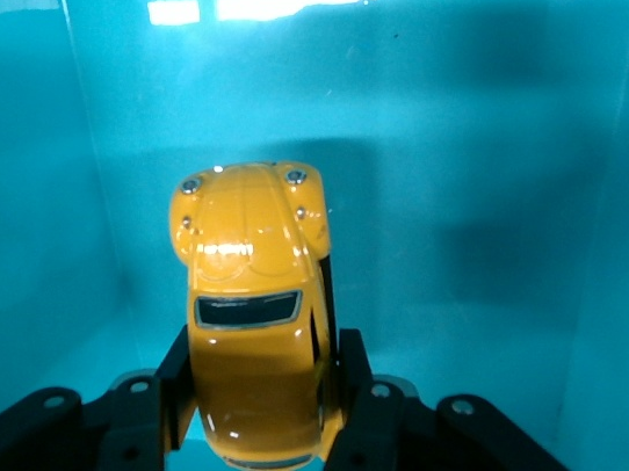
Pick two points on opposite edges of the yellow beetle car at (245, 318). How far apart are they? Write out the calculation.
True size ≈ 3.9 cm
Edges: (189, 325), (326, 308)
Size in the image = √((326 − 189)² + (325 − 308)²) = 138 px
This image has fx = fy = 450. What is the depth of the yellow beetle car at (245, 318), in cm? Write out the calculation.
Distance = focal length × true size / size in the image = 450 × 3.9 / 138 = 12.7 cm
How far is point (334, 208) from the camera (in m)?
0.200
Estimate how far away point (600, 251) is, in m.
0.184
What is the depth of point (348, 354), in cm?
13.9
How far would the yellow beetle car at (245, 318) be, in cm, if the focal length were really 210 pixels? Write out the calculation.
Distance = focal length × true size / size in the image = 210 × 3.9 / 138 = 5.9 cm
